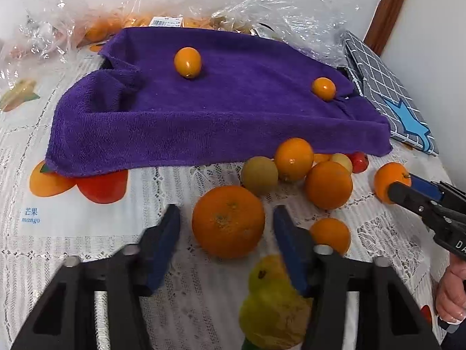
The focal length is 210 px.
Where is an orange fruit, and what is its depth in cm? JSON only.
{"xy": [228, 218], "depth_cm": 10.1}
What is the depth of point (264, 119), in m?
0.150
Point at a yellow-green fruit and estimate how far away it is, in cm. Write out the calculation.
Pixel: (259, 173)
Edges: (241, 176), (278, 176)
Size in the image = 278 - 241 = 37 px
Real size ≈ 2.5 cm
Distance from the camera = focal length × real size / size in the image = 210 × 2.5 / 37 = 14.2 cm
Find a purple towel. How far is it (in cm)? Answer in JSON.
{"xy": [134, 115], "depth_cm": 12.2}
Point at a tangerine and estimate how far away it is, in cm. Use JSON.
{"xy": [328, 183], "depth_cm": 13.9}
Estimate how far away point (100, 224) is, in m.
0.107
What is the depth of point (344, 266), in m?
0.061
